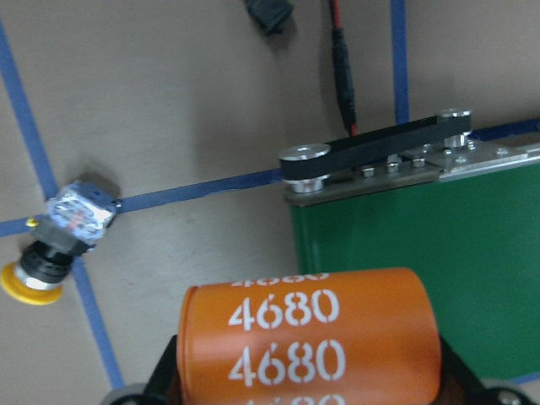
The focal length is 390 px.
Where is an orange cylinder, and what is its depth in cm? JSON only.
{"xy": [349, 337], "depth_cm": 11.5}
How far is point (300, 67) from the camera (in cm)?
25.2
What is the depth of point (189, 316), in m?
0.120
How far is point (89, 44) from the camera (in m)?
0.232
